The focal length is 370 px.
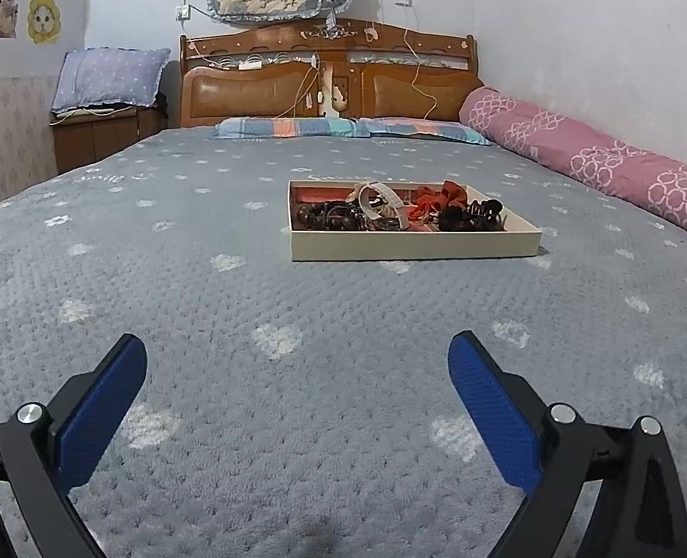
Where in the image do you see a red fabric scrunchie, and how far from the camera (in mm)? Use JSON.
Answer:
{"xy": [444, 194], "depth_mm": 571}

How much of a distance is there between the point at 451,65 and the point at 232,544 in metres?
2.364

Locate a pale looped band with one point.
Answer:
[382, 203]

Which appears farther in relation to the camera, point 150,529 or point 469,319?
point 469,319

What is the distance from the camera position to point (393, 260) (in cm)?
41.8

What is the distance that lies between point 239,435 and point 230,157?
979 mm

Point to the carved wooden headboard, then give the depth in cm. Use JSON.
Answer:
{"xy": [331, 87], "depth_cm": 180.1}

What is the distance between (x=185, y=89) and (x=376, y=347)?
6.609 feet

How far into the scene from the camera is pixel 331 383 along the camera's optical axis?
24.3cm

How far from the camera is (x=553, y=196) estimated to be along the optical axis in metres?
0.739

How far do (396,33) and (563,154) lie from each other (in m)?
1.320

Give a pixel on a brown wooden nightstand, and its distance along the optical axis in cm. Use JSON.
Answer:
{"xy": [99, 141], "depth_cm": 152.5}

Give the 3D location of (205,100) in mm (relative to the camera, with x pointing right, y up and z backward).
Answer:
(-738, 966, -1726)

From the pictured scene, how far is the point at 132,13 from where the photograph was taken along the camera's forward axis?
5.058ft

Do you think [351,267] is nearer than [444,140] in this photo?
Yes

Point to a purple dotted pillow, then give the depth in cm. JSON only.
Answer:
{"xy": [111, 78], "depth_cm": 144.3}

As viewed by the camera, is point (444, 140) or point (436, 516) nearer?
point (436, 516)

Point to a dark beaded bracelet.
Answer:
[325, 215]

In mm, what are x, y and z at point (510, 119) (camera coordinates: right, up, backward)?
(791, 693, -1450)

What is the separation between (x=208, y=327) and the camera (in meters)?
0.285

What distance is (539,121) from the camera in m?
1.310

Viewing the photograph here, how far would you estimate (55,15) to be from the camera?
1.174 m

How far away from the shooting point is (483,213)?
51.0 cm
